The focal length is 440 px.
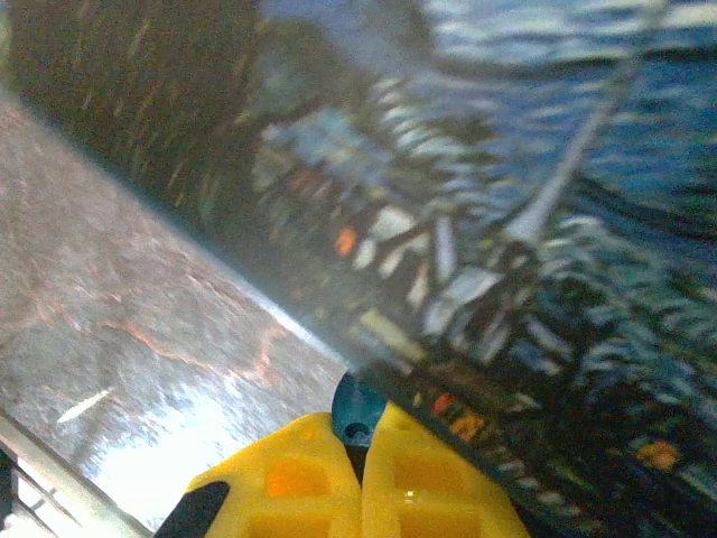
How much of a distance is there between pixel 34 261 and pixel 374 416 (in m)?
0.217

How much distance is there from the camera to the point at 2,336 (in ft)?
0.826

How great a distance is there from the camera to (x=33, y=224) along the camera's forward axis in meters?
0.211

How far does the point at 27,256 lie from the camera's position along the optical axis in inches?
8.67

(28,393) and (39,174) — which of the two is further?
(28,393)

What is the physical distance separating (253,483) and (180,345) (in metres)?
0.132

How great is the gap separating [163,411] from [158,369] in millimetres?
22

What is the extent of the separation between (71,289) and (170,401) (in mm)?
76

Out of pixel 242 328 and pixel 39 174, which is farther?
pixel 39 174

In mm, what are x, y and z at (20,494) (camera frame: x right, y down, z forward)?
(-226, 151, 287)

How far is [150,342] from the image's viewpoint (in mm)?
190

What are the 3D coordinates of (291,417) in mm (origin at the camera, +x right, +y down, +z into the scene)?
(-26, 56, 162)

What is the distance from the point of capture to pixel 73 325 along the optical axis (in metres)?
0.215

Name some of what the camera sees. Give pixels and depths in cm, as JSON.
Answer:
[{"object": "padlock", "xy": [356, 413], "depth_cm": 8.5}]

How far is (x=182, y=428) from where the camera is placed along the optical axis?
194 mm

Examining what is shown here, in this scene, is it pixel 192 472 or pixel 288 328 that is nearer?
pixel 288 328

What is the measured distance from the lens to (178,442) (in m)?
0.197

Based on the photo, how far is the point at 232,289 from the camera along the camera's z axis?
0.161 metres
